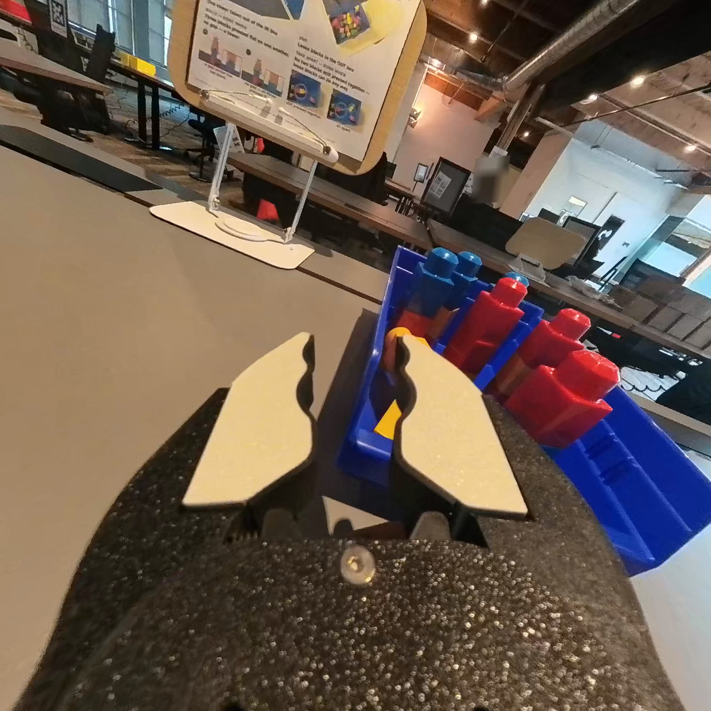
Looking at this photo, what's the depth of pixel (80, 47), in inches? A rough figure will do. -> about 115in
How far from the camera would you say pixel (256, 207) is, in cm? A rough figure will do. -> about 196cm
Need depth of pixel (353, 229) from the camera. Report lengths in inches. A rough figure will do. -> about 69in
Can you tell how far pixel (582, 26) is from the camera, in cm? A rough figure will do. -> about 297cm
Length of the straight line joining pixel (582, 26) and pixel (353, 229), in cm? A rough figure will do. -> about 362cm
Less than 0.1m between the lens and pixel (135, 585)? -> yes
